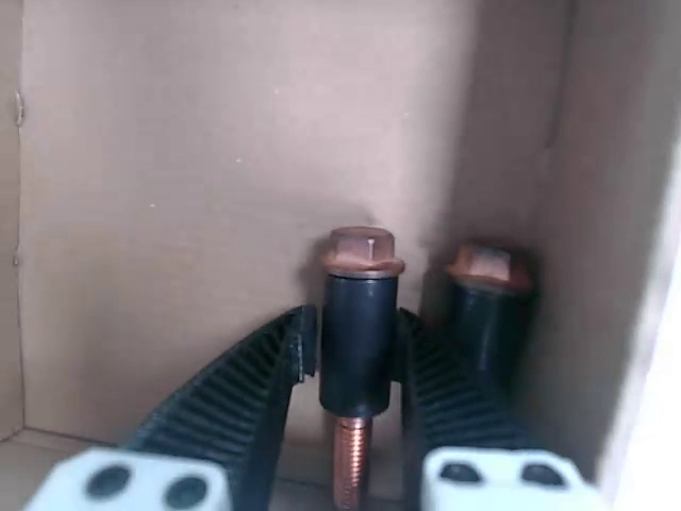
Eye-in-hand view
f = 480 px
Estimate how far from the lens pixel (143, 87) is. 12.9 cm.
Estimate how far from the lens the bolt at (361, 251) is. 11.4 cm.
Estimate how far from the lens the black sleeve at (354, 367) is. 11.9 cm.
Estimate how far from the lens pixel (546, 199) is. 12.2 cm.
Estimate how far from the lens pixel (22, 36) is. 13.1 cm.
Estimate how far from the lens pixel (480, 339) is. 11.7 cm.
